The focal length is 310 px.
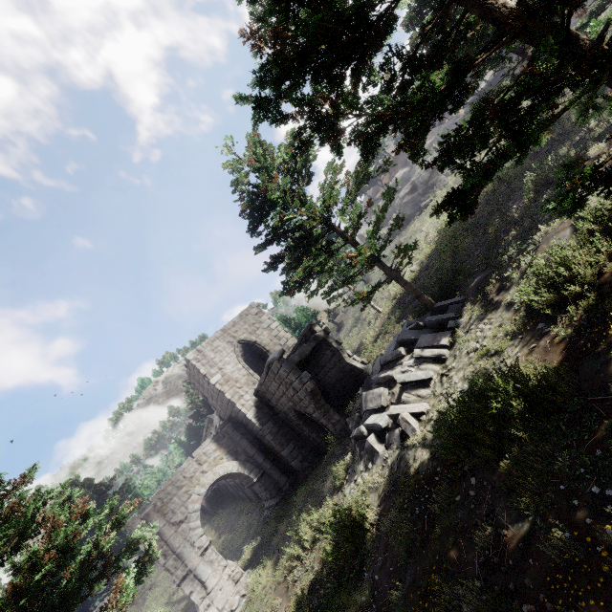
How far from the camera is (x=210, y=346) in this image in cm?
1917

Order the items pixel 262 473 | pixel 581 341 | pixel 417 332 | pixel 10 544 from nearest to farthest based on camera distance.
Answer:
pixel 581 341, pixel 10 544, pixel 417 332, pixel 262 473

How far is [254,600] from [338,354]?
36.5 feet

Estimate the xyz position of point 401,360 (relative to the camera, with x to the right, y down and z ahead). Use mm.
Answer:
(3316, 1883, 10664)

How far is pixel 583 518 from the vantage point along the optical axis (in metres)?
3.33

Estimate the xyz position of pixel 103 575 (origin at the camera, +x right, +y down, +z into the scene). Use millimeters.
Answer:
(-4146, 5519, 6273)

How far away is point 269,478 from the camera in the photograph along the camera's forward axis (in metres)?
18.5

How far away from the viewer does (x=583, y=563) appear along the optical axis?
122 inches

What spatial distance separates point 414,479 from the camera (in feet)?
22.4

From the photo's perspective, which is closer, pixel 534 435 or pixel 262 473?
pixel 534 435

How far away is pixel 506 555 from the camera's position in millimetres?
3971

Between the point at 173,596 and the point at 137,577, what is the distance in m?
23.8

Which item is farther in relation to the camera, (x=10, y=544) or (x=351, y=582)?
(x=351, y=582)

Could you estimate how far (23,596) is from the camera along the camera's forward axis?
4.75 m

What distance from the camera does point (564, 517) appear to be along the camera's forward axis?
353 cm

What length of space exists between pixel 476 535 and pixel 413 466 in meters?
2.59

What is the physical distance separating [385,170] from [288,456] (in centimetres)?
1532

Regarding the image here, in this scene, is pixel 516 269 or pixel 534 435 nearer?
pixel 534 435

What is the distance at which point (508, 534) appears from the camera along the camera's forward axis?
414 centimetres

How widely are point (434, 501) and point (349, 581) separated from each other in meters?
3.59

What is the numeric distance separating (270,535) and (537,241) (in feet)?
59.4

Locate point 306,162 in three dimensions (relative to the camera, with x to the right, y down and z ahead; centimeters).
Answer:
(2, -581, 1235)

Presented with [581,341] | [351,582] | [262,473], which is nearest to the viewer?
[581,341]
